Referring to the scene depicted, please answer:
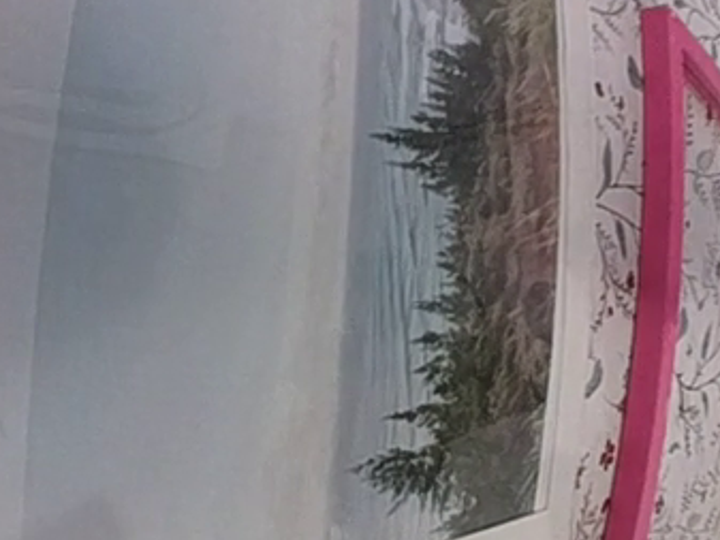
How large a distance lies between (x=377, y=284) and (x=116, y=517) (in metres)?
0.109

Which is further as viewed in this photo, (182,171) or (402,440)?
(402,440)

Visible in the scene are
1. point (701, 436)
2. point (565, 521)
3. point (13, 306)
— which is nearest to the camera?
point (13, 306)

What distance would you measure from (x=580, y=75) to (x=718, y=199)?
24.5 centimetres

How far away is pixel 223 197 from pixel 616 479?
290 mm

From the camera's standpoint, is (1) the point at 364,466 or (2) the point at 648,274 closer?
(1) the point at 364,466

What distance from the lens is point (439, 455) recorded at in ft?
0.852

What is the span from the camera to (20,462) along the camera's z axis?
0.154 meters

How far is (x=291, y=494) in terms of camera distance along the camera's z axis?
0.693 ft

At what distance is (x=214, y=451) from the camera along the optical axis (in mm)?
192

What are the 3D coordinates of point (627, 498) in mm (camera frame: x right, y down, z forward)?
(149, 123, 370)

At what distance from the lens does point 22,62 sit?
15.3 centimetres

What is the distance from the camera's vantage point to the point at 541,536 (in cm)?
31.9

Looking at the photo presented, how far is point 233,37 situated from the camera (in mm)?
197

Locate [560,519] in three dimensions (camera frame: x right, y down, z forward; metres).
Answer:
(0.100, 0.119, 0.331)

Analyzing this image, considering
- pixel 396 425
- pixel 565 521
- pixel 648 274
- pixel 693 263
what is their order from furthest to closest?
pixel 693 263 → pixel 648 274 → pixel 565 521 → pixel 396 425

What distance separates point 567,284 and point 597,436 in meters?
0.093

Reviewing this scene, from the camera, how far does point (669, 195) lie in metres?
0.386

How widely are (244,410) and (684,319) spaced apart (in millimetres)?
353

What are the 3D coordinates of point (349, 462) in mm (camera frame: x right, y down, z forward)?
(-2, 61, 228)

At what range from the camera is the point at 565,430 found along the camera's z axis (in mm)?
325

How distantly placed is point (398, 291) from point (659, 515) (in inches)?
12.22
